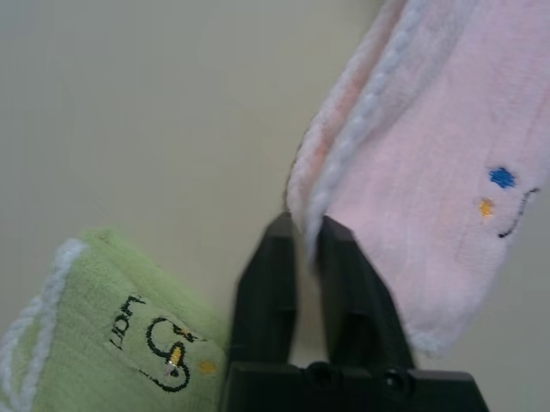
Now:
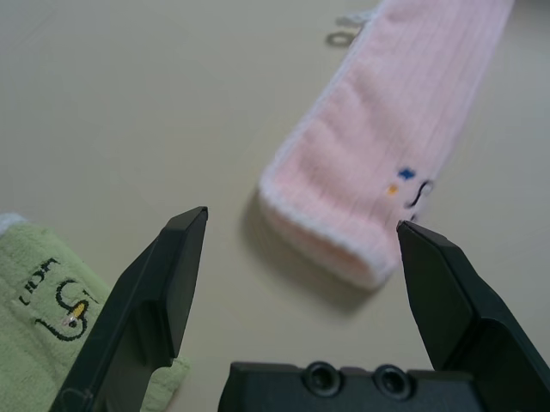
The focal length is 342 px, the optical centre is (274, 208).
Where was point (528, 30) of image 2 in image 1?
out of view
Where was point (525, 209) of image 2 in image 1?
out of view
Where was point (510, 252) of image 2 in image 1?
out of view
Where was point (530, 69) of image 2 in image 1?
out of view
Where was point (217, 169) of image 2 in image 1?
[245, 179]
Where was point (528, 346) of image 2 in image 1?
on the gripper
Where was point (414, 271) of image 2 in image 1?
on the gripper
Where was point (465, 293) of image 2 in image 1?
on the gripper
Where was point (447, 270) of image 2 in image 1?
on the gripper
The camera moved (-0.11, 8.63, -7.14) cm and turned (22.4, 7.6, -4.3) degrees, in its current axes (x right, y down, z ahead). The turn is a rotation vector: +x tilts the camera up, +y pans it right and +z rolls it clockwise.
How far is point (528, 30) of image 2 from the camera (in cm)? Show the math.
In image 1: out of view, so can't triangulate
Depth by eye ~ 30.4 cm
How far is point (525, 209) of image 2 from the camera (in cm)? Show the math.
In image 1: out of view, so can't triangulate
Depth by eye ~ 22.7 cm
